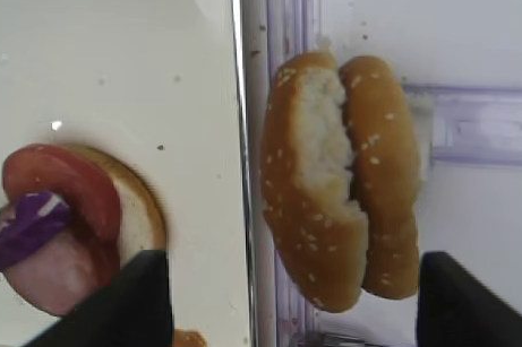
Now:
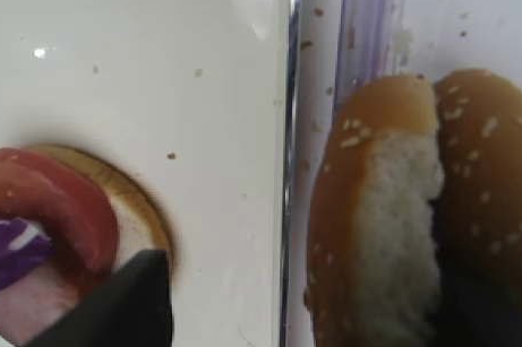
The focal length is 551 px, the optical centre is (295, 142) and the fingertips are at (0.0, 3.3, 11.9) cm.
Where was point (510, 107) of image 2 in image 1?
[369, 69]
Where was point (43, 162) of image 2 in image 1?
[62, 152]
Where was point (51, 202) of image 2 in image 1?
[69, 183]
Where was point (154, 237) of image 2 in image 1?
[149, 213]
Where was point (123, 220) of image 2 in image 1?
[125, 198]
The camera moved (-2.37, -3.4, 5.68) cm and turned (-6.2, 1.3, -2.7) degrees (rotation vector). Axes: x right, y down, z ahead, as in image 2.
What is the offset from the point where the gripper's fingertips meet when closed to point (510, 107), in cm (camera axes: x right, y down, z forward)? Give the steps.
Match in image 1: (369, 69)
Lens distortion: small
Corrected for the turn = (369, 69) rotated by (6.2, -1.3, 2.7) degrees = (362, 11)
Disparity in x = 362 - 510 = -148 px
Pixels from centre = 362 - 295 = 67 px
Depth = (focal length * move right - pixels from centre * move ahead) / disparity = (551 * (-2.37) - 67 * 5.68) / (-148) = (-1305.87 - 380.56) / (-148) = -1686.43 / (-148) = 11.4 cm
Right of the camera = (x - centre x) * depth / focal length = (510 - 295) * 11.4 / 551 = 4.4 cm
Down from the camera = (y - centre y) * depth / focal length = (107 - 142) * 11.4 / 551 = -0.7 cm
Offset = (right, down, depth) - fingertips = (4.4, -0.7, 11.4) - (0.0, 3.3, 11.9) = (4.4, -4.0, -0.5) cm
Between the fingers? no
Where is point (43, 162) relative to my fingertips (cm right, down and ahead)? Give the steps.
Match in image 1: (62, 152)
Lens distortion: small
Corrected for the turn = (62, 152) rotated by (6.2, -1.3, 2.7) degrees = (47, 81)
Disparity in y = 81 - 162 = -81 px
Pixels from centre = 81 - 142 = -61 px
Depth = (focal length * move down - pixels from centre * move ahead) / disparity = (551 * (-3.4) - (-61) * 5.68) / (-81) = (-1873.4 - (-346.48)) / (-81) = -1526.92 / (-81) = 18.9 cm
Right of the camera = (x - centre x) * depth / focal length = (43 - 295) * 18.9 / 551 = -8.6 cm
Down from the camera = (y - centre y) * depth / focal length = (162 - 142) * 18.9 / 551 = 0.7 cm
Offset = (right, down, depth) - fingertips = (-8.6, 0.7, 18.9) - (0.0, 3.3, 11.9) = (-8.6, -2.6, 7.0) cm
Between the fingers? no
